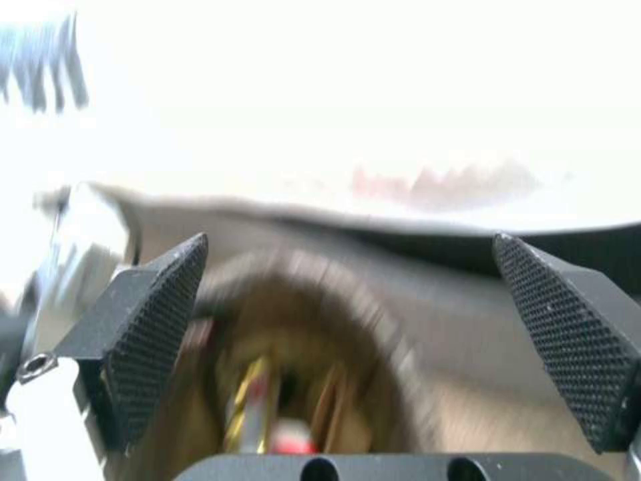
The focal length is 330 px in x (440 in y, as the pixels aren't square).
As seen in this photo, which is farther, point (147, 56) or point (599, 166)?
point (147, 56)

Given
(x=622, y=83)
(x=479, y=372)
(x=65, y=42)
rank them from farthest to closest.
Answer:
(x=65, y=42)
(x=479, y=372)
(x=622, y=83)

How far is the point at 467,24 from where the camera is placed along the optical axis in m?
0.369

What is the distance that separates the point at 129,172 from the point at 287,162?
1.416 feet

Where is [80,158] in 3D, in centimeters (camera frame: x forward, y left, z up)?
(80.8, 59.8, 15.6)

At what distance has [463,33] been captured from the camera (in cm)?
37.1

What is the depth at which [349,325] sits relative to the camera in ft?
1.183

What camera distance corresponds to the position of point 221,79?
0.554m

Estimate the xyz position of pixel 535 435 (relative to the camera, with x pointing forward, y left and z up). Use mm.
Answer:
(498, -332, -223)

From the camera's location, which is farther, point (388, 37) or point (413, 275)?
point (413, 275)

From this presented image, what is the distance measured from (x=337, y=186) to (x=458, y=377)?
0.324 meters

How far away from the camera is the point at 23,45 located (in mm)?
764

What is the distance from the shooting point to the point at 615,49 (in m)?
0.314

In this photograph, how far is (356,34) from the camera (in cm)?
43.3

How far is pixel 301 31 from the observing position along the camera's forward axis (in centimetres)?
46.9

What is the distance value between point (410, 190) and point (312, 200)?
0.179 meters

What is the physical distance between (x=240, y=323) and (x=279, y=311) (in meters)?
0.044

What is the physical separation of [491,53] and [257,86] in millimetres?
337

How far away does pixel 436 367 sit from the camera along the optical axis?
584 millimetres

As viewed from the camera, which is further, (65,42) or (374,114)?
(65,42)

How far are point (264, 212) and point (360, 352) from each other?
0.376 metres

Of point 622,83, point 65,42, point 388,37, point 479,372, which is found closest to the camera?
point 622,83

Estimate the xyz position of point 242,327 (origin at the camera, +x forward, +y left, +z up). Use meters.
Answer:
(0.366, 0.087, -0.072)
